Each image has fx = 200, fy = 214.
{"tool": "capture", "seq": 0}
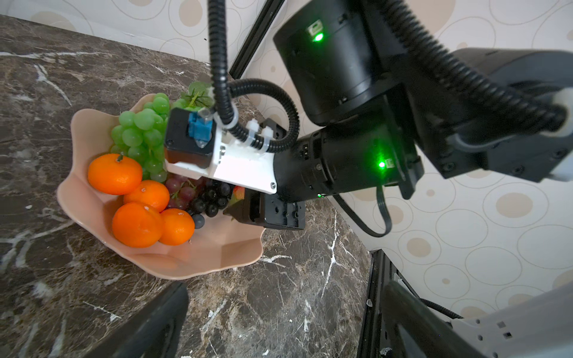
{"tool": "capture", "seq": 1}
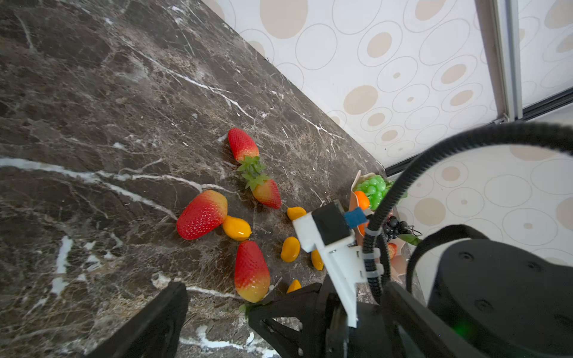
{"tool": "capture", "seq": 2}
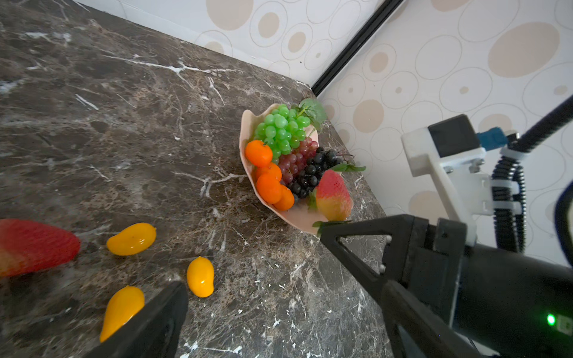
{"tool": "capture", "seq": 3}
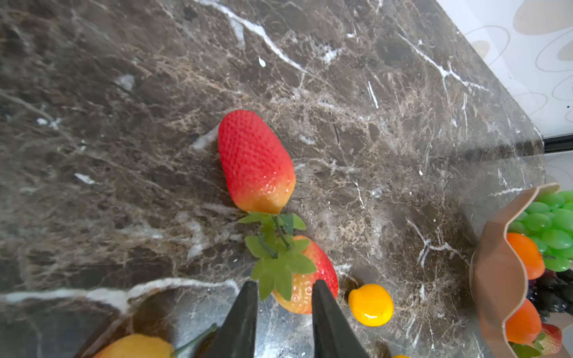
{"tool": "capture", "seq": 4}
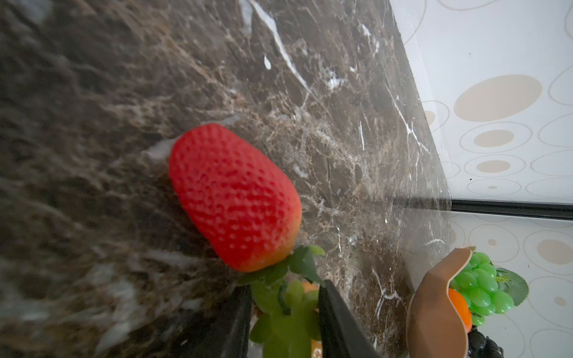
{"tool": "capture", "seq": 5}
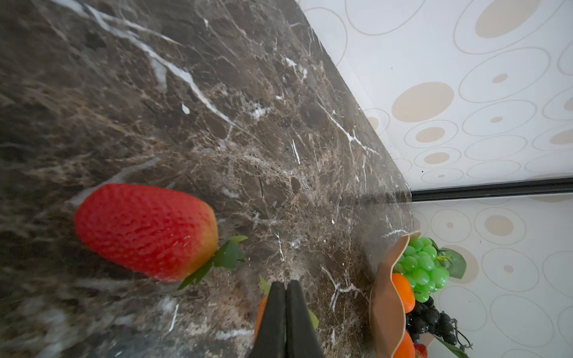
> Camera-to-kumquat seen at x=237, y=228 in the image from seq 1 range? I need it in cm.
24.6 centimetres
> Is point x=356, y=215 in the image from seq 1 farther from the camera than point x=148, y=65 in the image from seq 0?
no
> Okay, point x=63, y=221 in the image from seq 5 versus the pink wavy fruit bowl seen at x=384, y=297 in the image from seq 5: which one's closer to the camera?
point x=63, y=221 in the image from seq 5
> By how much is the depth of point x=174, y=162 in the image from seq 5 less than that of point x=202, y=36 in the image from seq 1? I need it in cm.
23.8 centimetres
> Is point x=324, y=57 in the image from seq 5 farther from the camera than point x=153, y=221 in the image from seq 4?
yes
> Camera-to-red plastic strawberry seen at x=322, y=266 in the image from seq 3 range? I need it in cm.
12.1 centimetres
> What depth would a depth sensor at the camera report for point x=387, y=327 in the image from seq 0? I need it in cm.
9.0 centimetres
